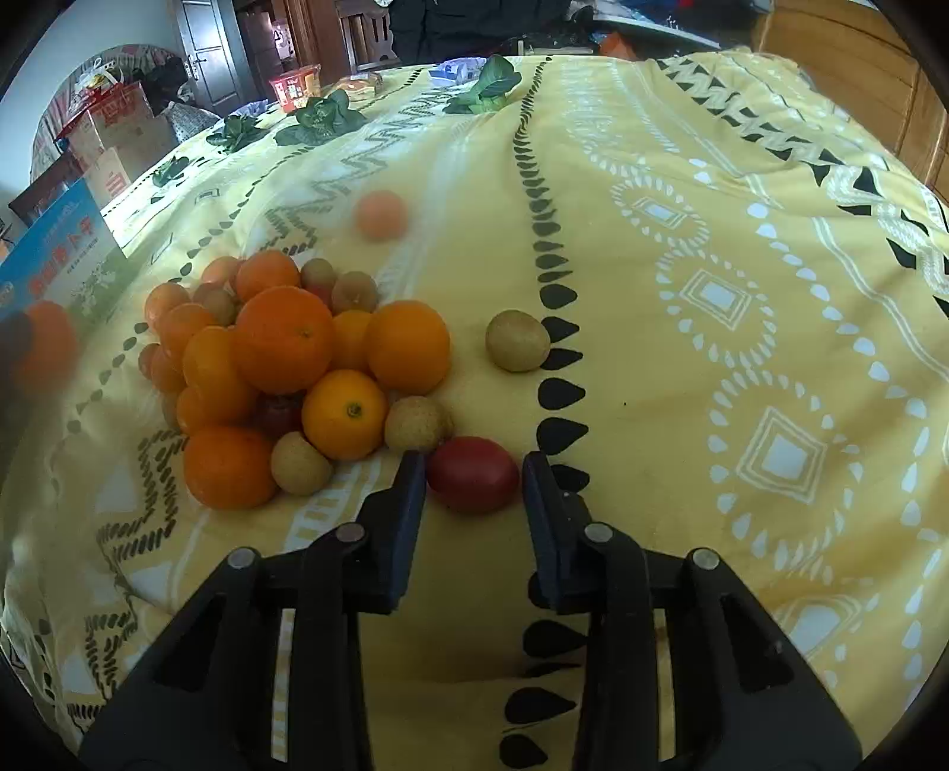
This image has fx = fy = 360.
Prompt: Would nudging the camera leftward bring the yellow patterned cloth at pixel (726,261) closer to the middle of the view?
A) no
B) yes
Response: A

Prompt: Gust hitting the yellow patterned cloth at pixel (726,261) on its outward-facing side: would it move right or left in the photo?
A) right
B) left
Response: B

